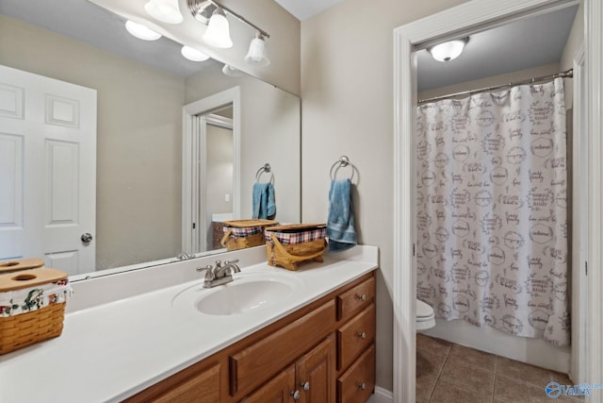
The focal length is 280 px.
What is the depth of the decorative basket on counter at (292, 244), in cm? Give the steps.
Edge pixels: (265, 244), (327, 244)
Physical size ≈ 32.3 cm
Size in pixels = 327 - 265 = 62 px
Depth = focal length × physical size / size in pixels = 280 × 32.3 / 62 = 145.9 cm
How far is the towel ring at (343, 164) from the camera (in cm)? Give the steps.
Edge pixels: (329, 171), (356, 170)
Physical size ≈ 16.5 cm
Size in pixels = √((356 - 329)² + (171 - 170)²) = 27 px
Depth = focal length × physical size / size in pixels = 280 × 16.5 / 27 = 171.1 cm
